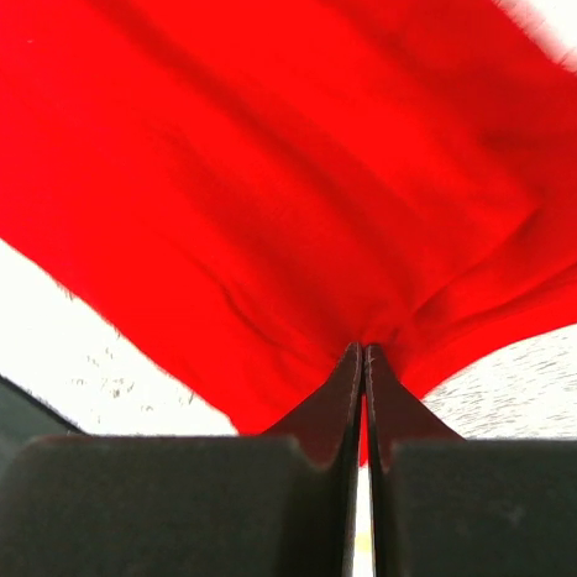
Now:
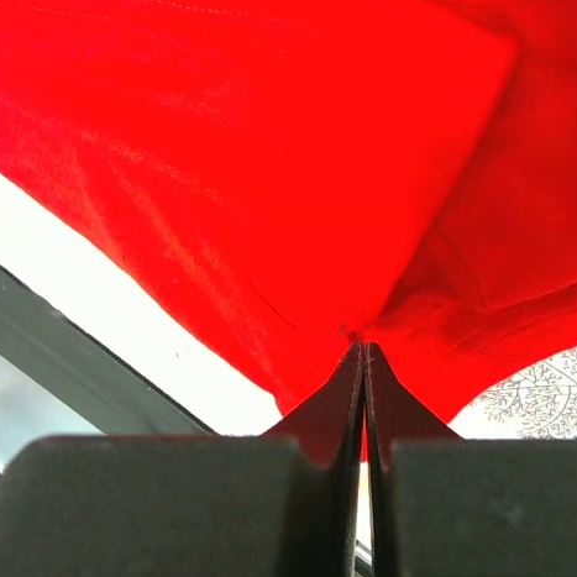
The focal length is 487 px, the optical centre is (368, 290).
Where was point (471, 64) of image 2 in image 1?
[438, 145]
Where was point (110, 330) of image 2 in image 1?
[36, 367]
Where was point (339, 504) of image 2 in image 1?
on the gripper
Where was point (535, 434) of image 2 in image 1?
[463, 431]
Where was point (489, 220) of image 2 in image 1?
[443, 255]
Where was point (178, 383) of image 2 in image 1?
[109, 420]
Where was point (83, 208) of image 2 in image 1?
[46, 239]
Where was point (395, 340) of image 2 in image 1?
hidden
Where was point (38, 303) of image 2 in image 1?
out of view
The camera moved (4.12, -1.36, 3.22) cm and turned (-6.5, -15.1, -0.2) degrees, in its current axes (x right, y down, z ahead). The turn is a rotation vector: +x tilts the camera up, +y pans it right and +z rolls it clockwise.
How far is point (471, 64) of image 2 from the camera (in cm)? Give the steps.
Match in image 1: (438, 145)
Lens distortion: small
Without the rotation = (438, 145) rotated by (6.5, 15.1, 0.2) degrees = (585, 68)
Disparity in x = 585 - 471 = 114 px
Pixels from centre = 585 - 368 = 217 px
Depth = (focal length · move right - pixels from centre · move ahead) / disparity = (487 · 4.12 - 217 · 3.22) / 114 = (2006.44 - 698.74) / 114 = 1307.7 / 114 = 11.5 cm
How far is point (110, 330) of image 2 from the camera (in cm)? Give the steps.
Match in image 1: (36, 367)
Lens distortion: small
Without the rotation = (36, 367) rotated by (6.5, 15.1, 0.2) degrees = (201, 304)
Disparity in x = 201 - 110 = 91 px
Pixels from centre = 201 - 368 = -167 px
Depth = (focal length · move right - pixels from centre · move ahead) / disparity = (487 · 4.12 - (-167) · 3.22) / 91 = (2006.44 - (-537.74)) / 91 = 2544.18 / 91 = 28.0 cm
